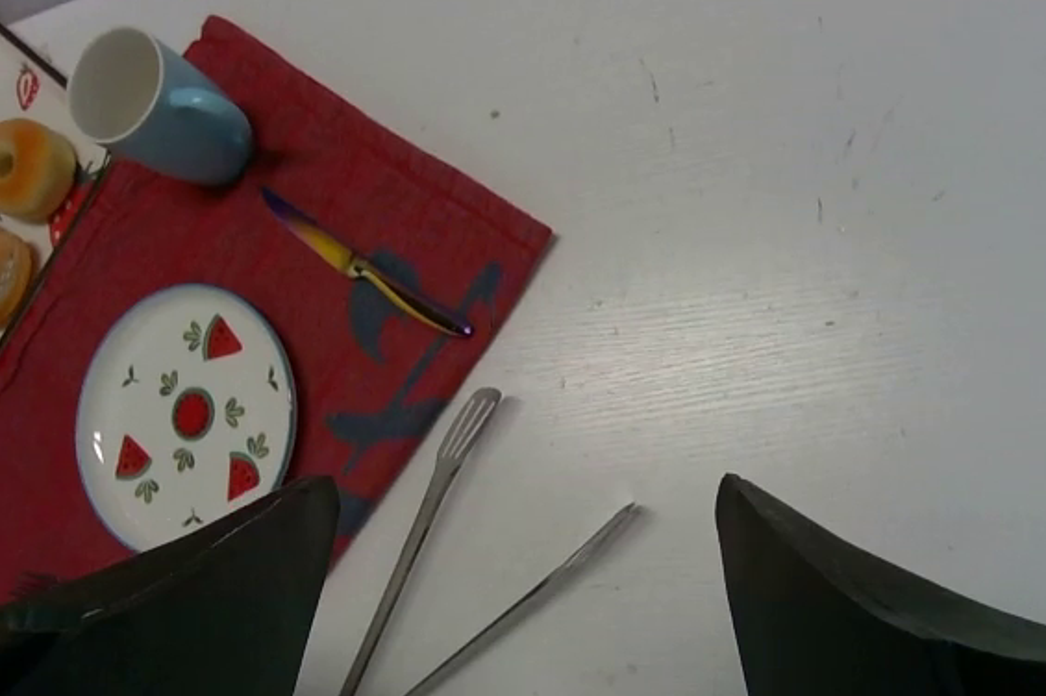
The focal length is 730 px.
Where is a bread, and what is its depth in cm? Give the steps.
Pixel: (23, 161)
Endpoints: (0, 209), (42, 126)
Apparent size = √((42 − 0)² + (209 − 126)²) = 93 px
Actual size ≈ 7.9 cm
Depth = focal length × actual size / apparent size = 730 × 7.9 / 93 = 62.0 cm
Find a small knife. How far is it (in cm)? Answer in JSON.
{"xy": [339, 254], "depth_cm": 52.1}
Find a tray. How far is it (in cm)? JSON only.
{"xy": [10, 82], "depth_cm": 66.1}
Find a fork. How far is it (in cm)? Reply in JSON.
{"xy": [471, 421], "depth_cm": 48.3}
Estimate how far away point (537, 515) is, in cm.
46.4
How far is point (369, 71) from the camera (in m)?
0.539
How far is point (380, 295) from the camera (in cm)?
50.9
